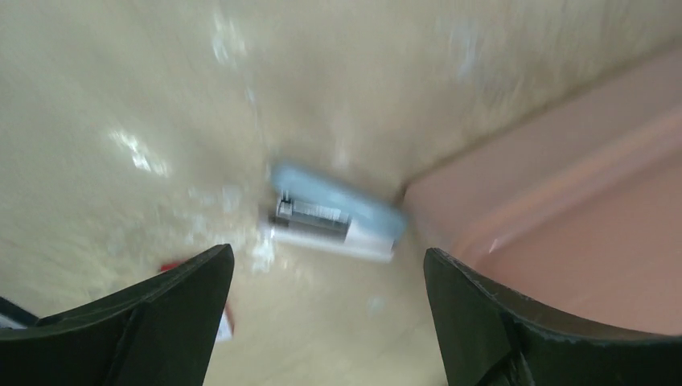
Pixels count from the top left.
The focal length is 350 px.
I want to know how far the point at (463, 71) is from the camera. I need it in centimetres. Format: JSON
=> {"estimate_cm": 25.3}
Depth difference? the point at (400, 308) vs. the point at (626, 363). I need it in centimetres. Format: JSON
=> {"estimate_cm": 27.3}
i need the depth for the point at (136, 65)
I need it in centimetres. Format: JSON
=> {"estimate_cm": 20.7}
